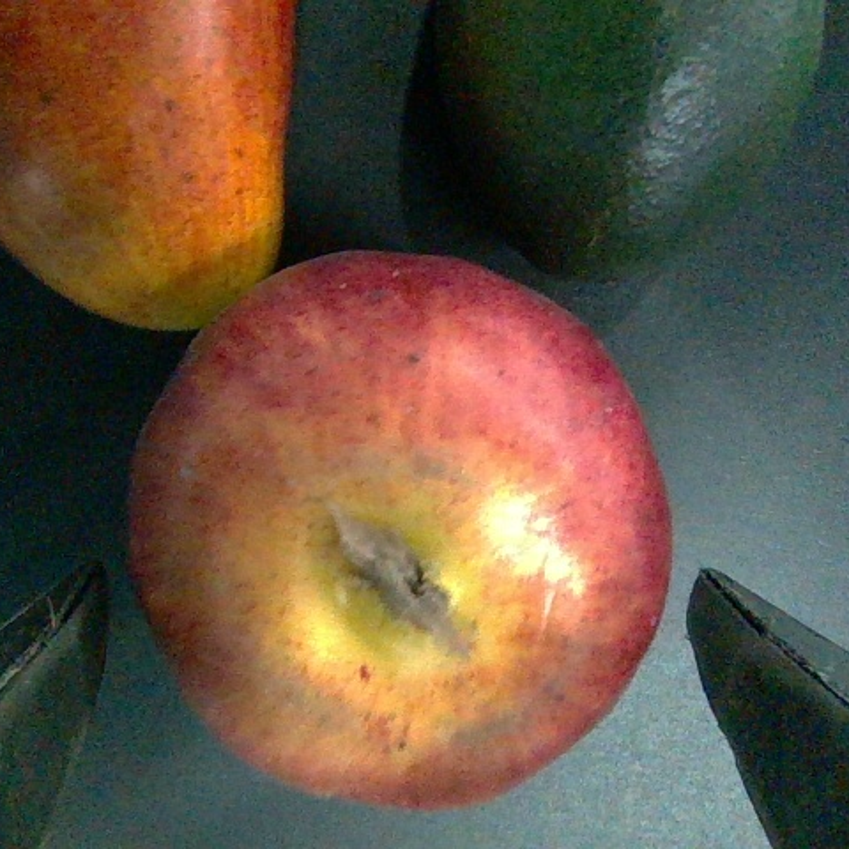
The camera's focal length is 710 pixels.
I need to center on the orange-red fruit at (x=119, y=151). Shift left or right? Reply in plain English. In this image, the orange-red fruit at (x=119, y=151) sits on the gripper's left.
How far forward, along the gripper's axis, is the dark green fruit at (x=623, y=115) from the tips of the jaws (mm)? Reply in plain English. In the pointing direction, the distance still to close between the jaws and the dark green fruit at (x=623, y=115) is 33 millimeters.
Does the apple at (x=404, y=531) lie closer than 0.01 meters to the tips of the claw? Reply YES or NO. NO
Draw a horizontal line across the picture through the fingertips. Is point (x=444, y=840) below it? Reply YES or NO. YES.
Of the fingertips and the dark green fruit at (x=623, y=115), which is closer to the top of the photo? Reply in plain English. The dark green fruit at (x=623, y=115) is closer to the top edge than the fingertips.
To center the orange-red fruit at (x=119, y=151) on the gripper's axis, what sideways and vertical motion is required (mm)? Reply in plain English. The alignment correction needed for the orange-red fruit at (x=119, y=151) in gripper coordinates is 39 millimeters left and 55 millimeters up.
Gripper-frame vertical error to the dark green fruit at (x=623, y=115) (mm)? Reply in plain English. The gripper's vertical error to the dark green fruit at (x=623, y=115), expressed in its own frame, is 59 millimeters up.
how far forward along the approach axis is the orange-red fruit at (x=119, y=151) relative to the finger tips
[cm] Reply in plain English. The axial distance from the jaws to the orange-red fruit at (x=119, y=151) is 2.9 centimeters.
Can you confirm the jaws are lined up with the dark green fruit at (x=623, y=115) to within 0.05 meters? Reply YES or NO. NO
